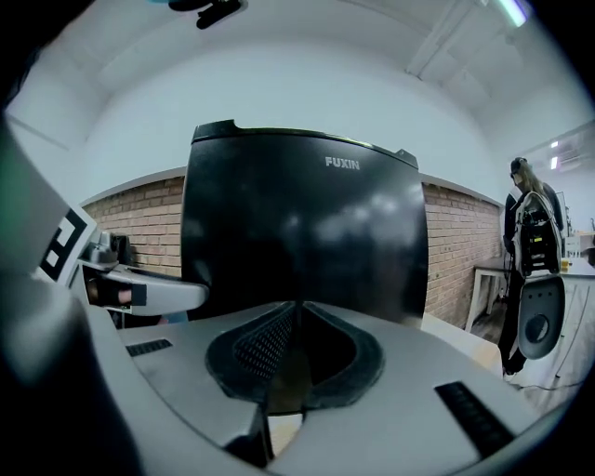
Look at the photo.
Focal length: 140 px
**Quick one: depth of the surface at (218, 128)? [mm] Leave out the unit.**
147

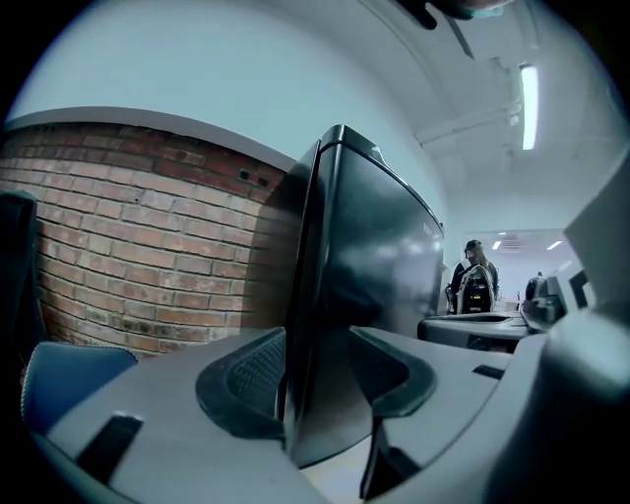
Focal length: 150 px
**Quick one: depth of the surface at (227, 233)? [mm] Leave out the unit.**
469

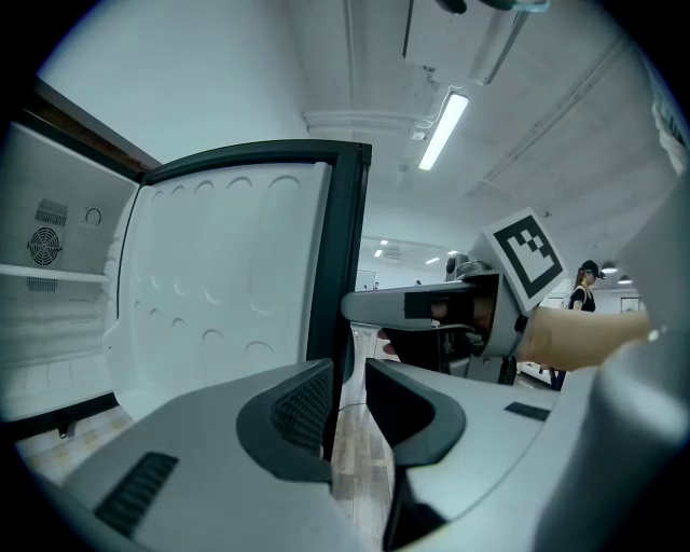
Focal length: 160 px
**Quick one: depth of the surface at (251, 295)? [mm] Leave out the unit.**
128

